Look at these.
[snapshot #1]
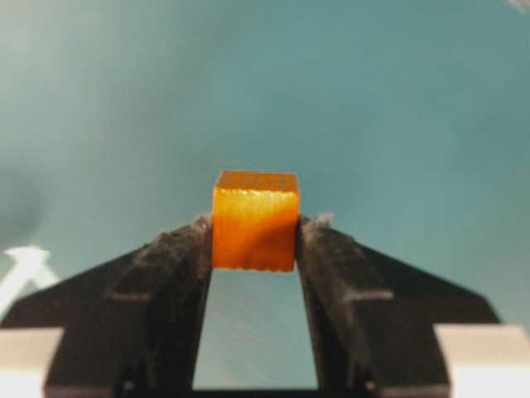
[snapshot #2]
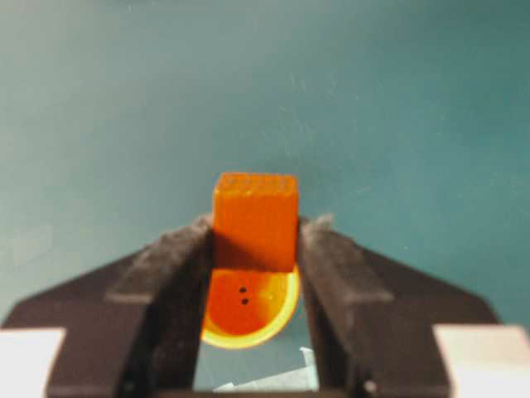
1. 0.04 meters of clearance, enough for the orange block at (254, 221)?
Yes.
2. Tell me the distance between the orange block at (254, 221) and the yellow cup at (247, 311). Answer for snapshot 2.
Between the orange block at (254, 221) and the yellow cup at (247, 311), the distance is 0.127 meters.
